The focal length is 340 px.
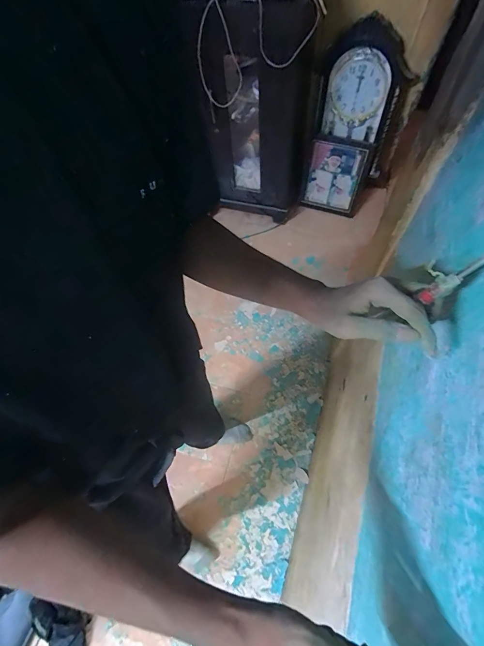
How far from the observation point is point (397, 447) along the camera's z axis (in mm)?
426

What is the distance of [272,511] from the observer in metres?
1.239

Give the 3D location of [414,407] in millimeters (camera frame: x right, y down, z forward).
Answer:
(211, 103, 412)

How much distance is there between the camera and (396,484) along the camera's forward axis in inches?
16.09

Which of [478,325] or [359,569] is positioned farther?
[359,569]

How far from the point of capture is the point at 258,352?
1517 mm

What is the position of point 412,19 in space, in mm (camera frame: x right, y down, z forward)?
(559, -996, 1103)

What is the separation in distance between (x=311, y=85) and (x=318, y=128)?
6.73 inches

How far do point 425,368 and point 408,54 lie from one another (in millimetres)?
1312

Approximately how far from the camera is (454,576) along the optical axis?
0.252 metres

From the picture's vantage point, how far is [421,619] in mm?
278

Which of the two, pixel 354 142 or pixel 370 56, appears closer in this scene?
pixel 370 56

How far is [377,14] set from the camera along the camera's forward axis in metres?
1.134

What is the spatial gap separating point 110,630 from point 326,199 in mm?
1945

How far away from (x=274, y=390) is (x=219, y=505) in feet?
1.601

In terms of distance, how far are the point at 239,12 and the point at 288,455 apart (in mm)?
1498

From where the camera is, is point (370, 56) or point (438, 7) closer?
point (438, 7)

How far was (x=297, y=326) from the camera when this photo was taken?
5.079ft

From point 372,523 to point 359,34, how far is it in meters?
1.505

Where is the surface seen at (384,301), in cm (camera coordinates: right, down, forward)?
(14.0, -2.1, 33.1)

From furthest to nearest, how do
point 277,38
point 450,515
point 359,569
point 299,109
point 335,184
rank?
point 335,184 > point 299,109 > point 277,38 > point 359,569 > point 450,515

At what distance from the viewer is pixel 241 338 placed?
154.0 cm

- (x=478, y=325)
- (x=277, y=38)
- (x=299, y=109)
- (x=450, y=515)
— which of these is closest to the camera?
(x=450, y=515)
